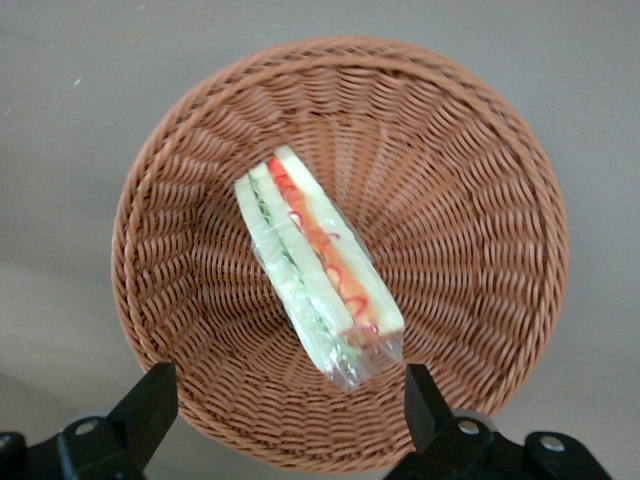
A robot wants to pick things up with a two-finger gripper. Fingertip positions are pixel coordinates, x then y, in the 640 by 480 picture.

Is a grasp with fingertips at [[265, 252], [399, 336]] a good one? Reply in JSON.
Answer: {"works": false, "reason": "slips"}

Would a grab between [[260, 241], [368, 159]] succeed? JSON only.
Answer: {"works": false, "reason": "finger_hits_object"}

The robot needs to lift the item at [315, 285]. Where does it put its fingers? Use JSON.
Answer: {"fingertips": [[271, 334], [393, 247]]}

